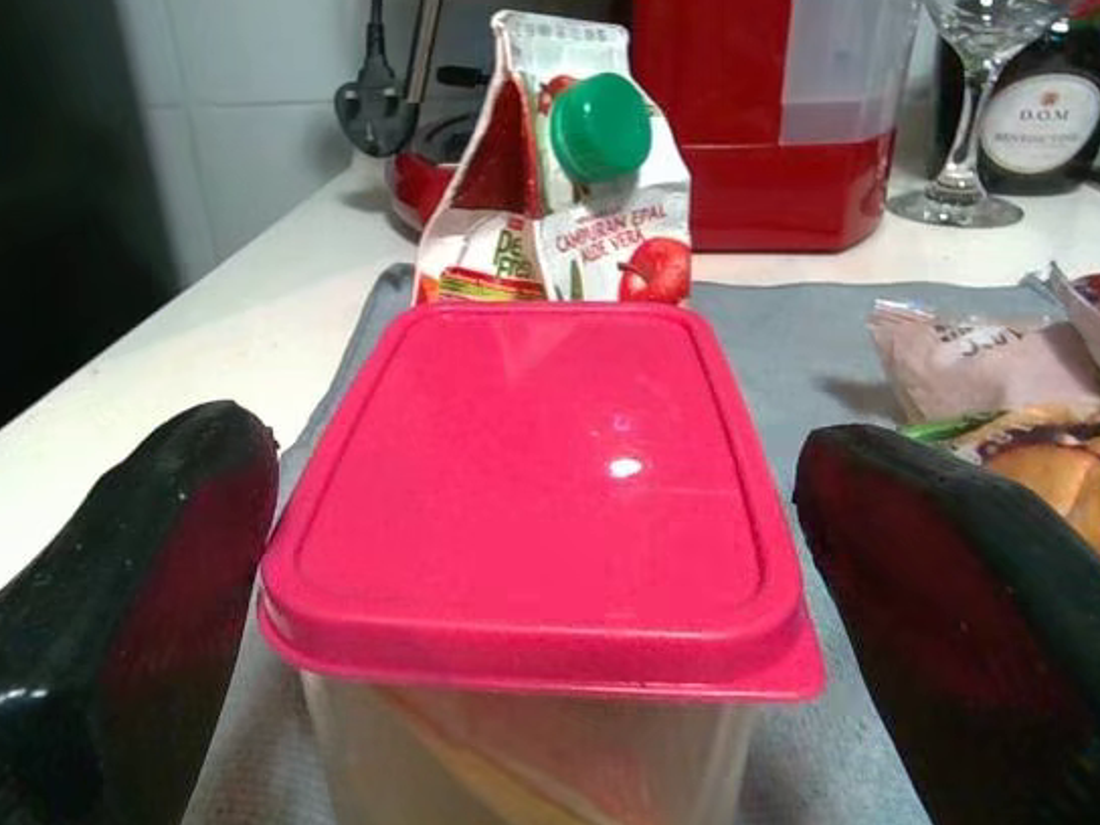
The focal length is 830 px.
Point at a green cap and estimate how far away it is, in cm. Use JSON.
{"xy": [599, 116], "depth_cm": 22.1}
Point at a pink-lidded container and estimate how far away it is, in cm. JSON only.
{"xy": [530, 601], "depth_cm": 9.1}
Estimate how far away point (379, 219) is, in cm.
49.8
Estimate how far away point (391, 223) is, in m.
0.489
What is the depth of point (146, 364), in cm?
33.2
